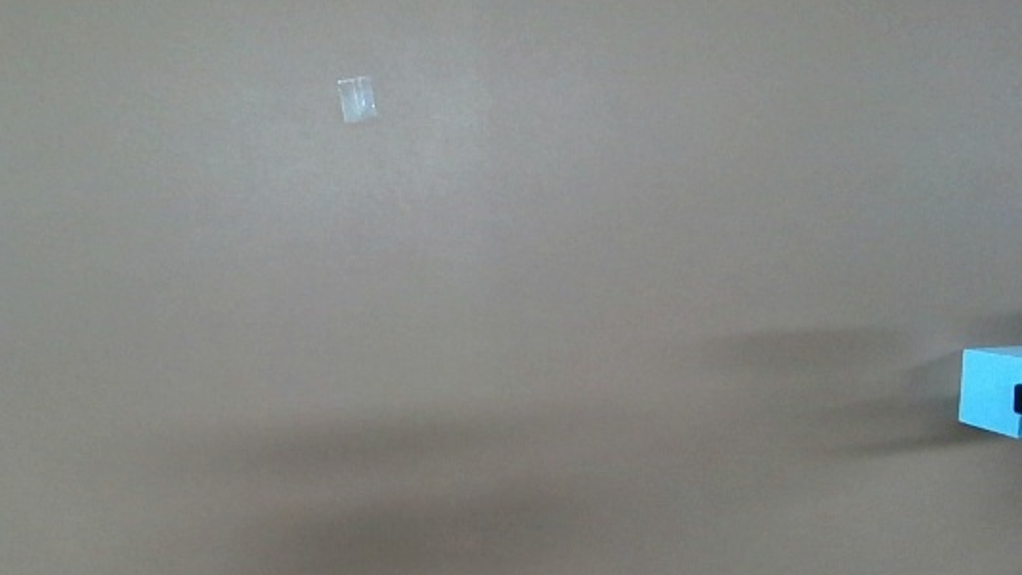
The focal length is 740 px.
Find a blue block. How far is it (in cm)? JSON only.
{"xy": [992, 371], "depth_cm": 55.9}
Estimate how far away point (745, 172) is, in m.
0.556
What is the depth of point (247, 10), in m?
0.527
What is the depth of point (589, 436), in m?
0.584
